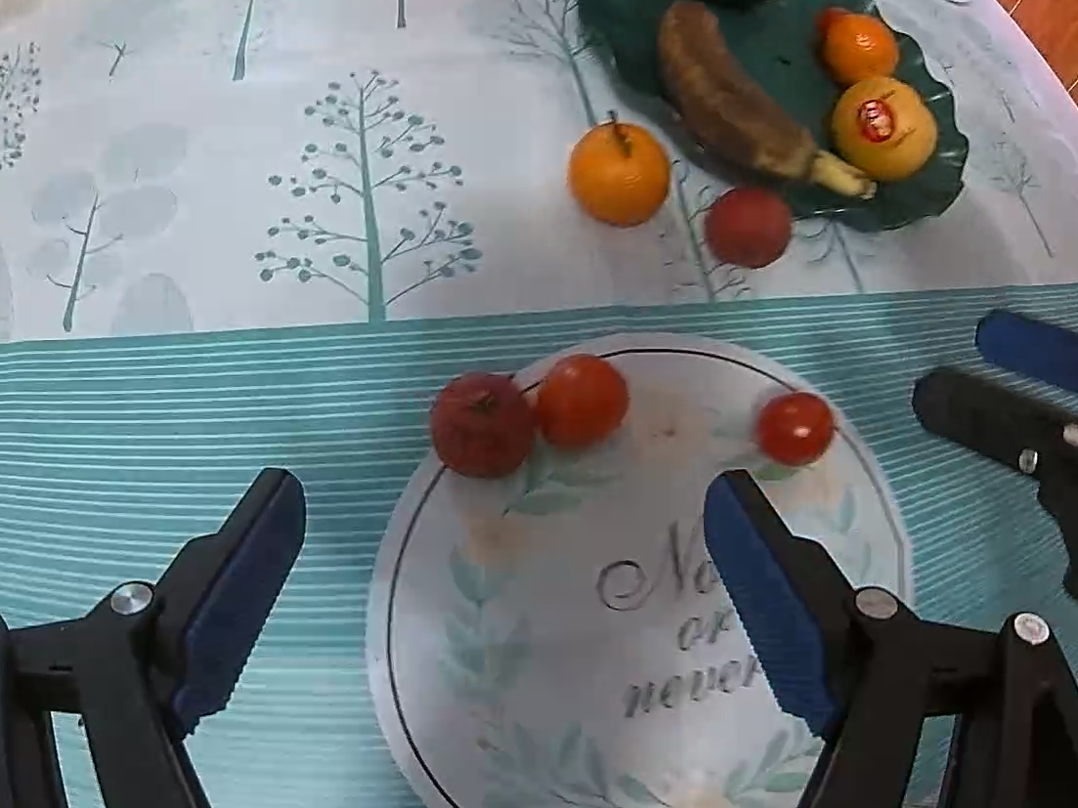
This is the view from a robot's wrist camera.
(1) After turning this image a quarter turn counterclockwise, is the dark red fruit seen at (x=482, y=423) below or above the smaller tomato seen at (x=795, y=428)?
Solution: below
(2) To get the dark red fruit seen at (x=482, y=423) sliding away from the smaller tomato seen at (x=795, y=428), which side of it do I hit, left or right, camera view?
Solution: right
